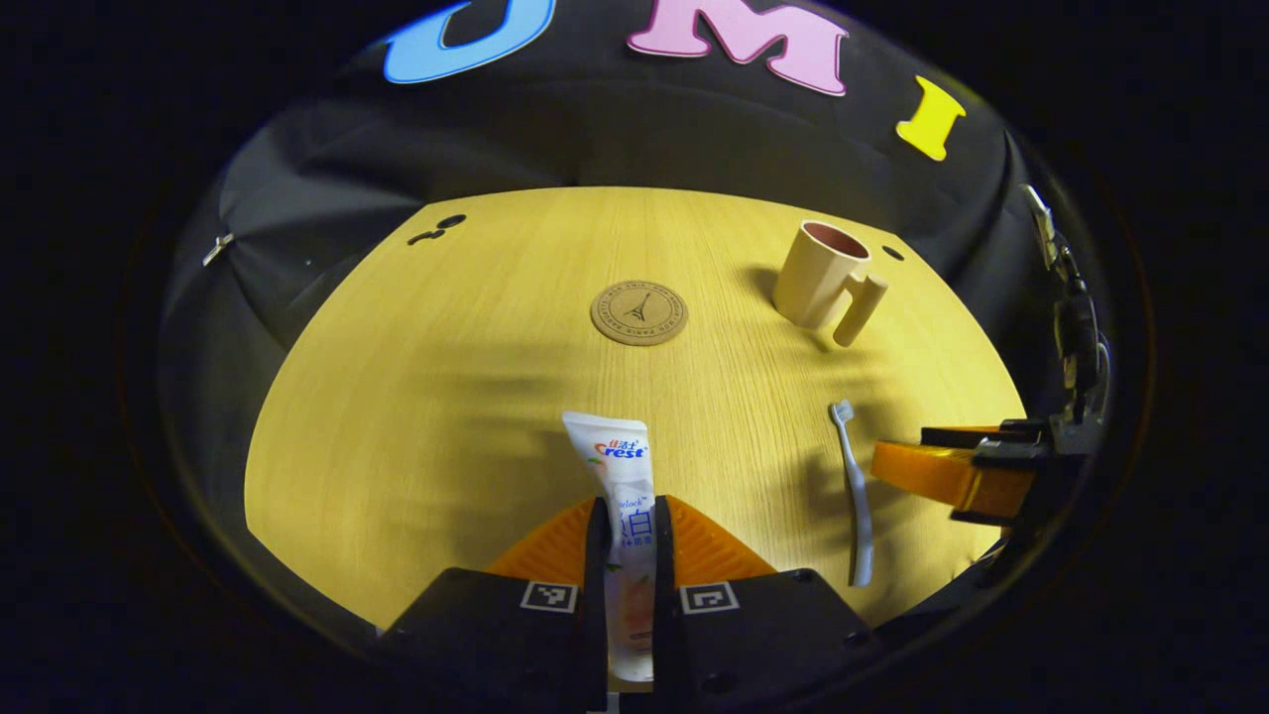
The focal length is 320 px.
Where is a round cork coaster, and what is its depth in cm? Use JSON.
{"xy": [636, 308], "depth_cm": 30.3}
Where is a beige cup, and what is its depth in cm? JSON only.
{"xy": [830, 259], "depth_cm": 22.0}
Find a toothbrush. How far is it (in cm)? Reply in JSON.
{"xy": [844, 413], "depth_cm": 23.3}
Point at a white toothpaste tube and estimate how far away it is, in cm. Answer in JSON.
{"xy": [610, 439], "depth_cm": 13.8}
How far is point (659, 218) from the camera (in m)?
0.429
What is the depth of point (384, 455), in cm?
18.9
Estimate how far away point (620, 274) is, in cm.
33.9
